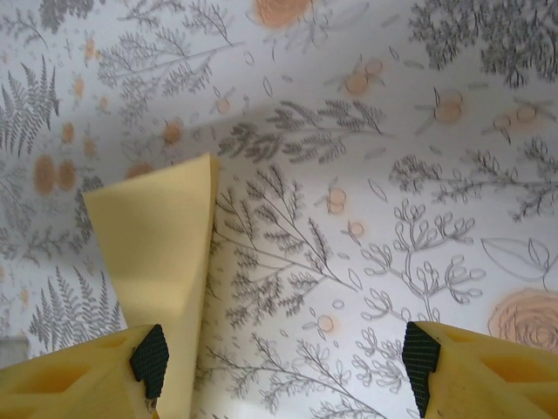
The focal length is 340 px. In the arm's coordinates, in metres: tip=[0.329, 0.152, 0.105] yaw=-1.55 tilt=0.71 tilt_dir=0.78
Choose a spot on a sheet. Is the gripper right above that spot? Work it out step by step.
Sheet: at (380, 133)
Where the gripper would land: (376, 286)
Offset right in the picture ≈ 0.005 m
Offset up in the picture ≈ 0.077 m
Picture right, in the arm's axes = (cos(yaw), sin(yaw)) = (cos(-1.55), sin(-1.55)) = (0.021, -1.000)
Picture up, in the arm's axes = (-sin(yaw), cos(yaw)) = (1.000, 0.021)
Move = offset right · picture right + offset up · picture up = 0.005 · (0.021, -1.000) + 0.077 · (1.000, 0.021) = (0.077, -0.003) m
New position = tip + move = (0.329, 0.152) + (0.077, -0.003) = (0.406, 0.149) m
Distance to move = √(0.077² + (-0.003)²) = 0.077 m
Lined up (within 0.02 m)? 0.077 ≥ 0.02, so no
